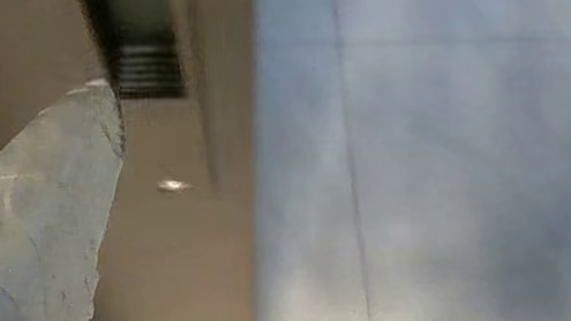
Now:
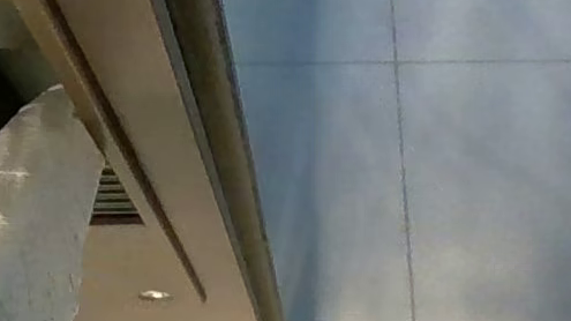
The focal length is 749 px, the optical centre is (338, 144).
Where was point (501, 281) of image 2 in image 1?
[448, 249]
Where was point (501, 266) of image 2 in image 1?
[447, 235]
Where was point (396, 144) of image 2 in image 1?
[342, 122]
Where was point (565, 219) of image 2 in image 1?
[505, 189]
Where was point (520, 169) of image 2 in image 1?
[462, 143]
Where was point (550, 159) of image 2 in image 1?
[489, 133]
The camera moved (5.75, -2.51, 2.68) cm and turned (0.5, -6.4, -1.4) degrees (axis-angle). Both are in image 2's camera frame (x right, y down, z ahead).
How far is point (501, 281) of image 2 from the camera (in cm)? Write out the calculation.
Match in image 1: (448, 249)
Lens distortion: small
Corrected for the turn = (448, 249) rotated by (-0.5, 6.4, 1.4) degrees = (533, 262)
Disparity in x = 533 - 501 = 32 px
Pixels from centre = 533 - 338 = 195 px
Depth = (focal length * move right - pixels from centre * move ahead) / disparity = (749 * 5.75 - 195 * 2.68) / 32 = (4306.75 - 522.6) / 32 = 3784.15 / 32 = 118.3 cm
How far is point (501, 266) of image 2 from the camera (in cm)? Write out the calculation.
Match in image 1: (447, 235)
Lens distortion: small
Corrected for the turn = (447, 235) rotated by (-0.5, 6.4, 1.4) degrees = (532, 248)
Disparity in x = 532 - 501 = 31 px
Pixels from centre = 532 - 338 = 194 px
Depth = (focal length * move right - pixels from centre * move ahead) / disparity = (749 * 5.75 - 194 * 2.68) / 31 = (4306.75 - 519.92) / 31 = 3786.83 / 31 = 122.2 cm
